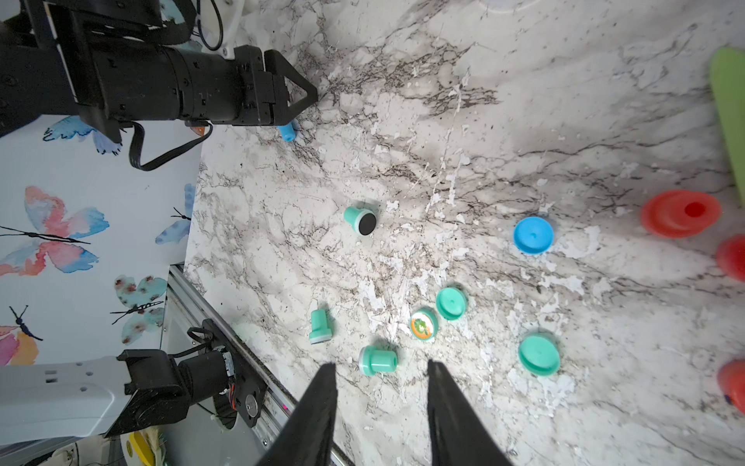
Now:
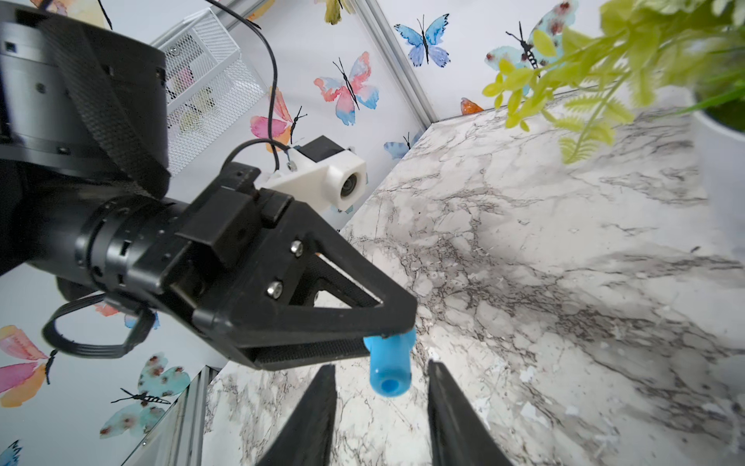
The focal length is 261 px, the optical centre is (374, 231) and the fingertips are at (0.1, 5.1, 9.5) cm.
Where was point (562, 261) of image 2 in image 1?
[383, 30]
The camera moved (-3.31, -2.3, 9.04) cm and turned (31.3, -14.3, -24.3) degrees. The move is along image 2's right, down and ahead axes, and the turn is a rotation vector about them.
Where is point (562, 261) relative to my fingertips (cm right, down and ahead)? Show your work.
Same point in image 1: (383, 30)
Lens distortion: small
Corrected for the turn = (383, 30) rotated by (-31.3, 14.3, 24.3) degrees = (485, 223)
Parallax in x = 485 - 562 = -77 px
Pixels from centre = 485 - 374 = 111 px
Depth = (focal length × move right - pixels from centre × move ahead) / parallax = (261 × (-3.31) - 111 × 9.04) / (-77) = (-863.91 - 1003.44) / (-77) = -1867.35 / (-77) = 24.3 cm
Right of the camera ≈ 17.6 cm
Down from the camera ≈ 2.6 cm
From the fingertips = (right, down, depth) - fingertips = (17.6, 2.6, 24.3) - (0.1, 5.1, 9.5) = (17.5, -2.5, 14.8) cm
Between the fingers? no
